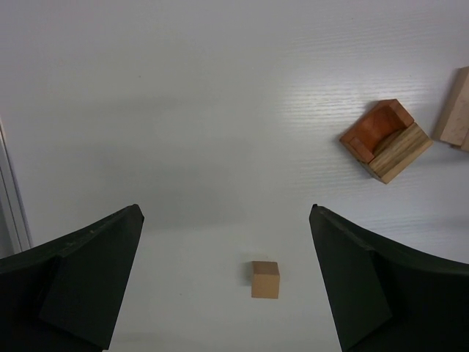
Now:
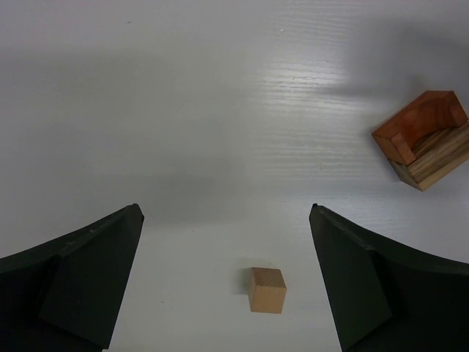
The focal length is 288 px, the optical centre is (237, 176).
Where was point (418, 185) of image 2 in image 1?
[381, 179]
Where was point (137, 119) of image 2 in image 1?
[151, 145]
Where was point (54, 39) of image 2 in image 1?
[90, 95]
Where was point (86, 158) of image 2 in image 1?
[115, 178]
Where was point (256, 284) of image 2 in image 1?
[254, 272]
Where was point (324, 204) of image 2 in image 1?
[307, 202]
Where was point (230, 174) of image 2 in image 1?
[225, 182]
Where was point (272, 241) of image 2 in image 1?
[267, 237]
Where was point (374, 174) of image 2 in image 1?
[347, 174]
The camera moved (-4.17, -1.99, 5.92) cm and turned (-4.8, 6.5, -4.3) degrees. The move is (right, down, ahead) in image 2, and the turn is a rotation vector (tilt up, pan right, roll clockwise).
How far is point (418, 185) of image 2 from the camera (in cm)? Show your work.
In image 1: (381, 179)
Lens distortion: small
With the camera's turn undone = (381, 179) rotated by (4.8, -6.5, 4.3) degrees = (343, 164)
Parallax in x = 343 - 418 = -75 px
Pixels from centre = 343 - 237 = 106 px
Depth = (focal length * move right - pixels from centre * move ahead) / parallax = (288 * (-4.17) - 106 * 5.92) / (-75) = (-1200.96 - 627.52) / (-75) = -1828.48 / (-75) = 24.4 cm
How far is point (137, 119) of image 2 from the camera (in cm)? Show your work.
In image 1: (151, 145)
Lens distortion: small
With the camera's turn undone = (151, 145) rotated by (4.8, -6.5, 4.3) degrees = (116, 110)
Parallax in x = 116 - 137 = -21 px
Pixels from centre = 116 - 237 = -121 px
Depth = (focal length * move right - pixels from centre * move ahead) / parallax = (288 * (-4.17) - (-121) * 5.92) / (-21) = (-1200.96 - (-716.32)) / (-21) = -484.64 / (-21) = 23.1 cm
